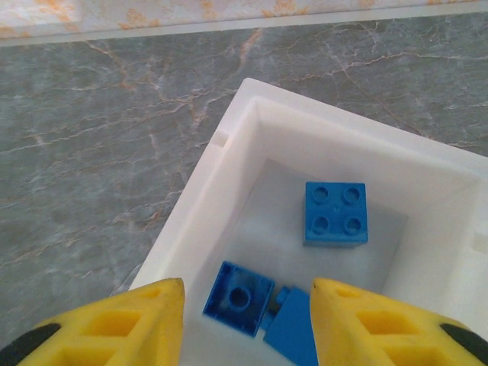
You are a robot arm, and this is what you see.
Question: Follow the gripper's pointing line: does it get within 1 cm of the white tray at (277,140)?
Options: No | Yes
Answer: No

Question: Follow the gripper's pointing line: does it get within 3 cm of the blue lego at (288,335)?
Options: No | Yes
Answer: No

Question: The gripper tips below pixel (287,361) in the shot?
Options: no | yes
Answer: no

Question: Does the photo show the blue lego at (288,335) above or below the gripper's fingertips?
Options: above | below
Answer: below

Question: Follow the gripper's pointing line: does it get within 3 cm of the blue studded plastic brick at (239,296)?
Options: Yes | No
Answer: No

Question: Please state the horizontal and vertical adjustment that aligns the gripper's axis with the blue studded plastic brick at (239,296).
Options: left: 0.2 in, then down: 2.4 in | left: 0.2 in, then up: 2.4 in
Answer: left: 0.2 in, then down: 2.4 in

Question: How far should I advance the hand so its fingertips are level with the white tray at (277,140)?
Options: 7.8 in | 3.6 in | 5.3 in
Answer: 3.6 in

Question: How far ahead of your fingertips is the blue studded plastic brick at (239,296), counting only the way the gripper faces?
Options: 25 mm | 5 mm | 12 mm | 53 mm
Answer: 53 mm

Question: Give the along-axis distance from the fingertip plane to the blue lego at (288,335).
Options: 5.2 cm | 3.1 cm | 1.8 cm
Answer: 3.1 cm

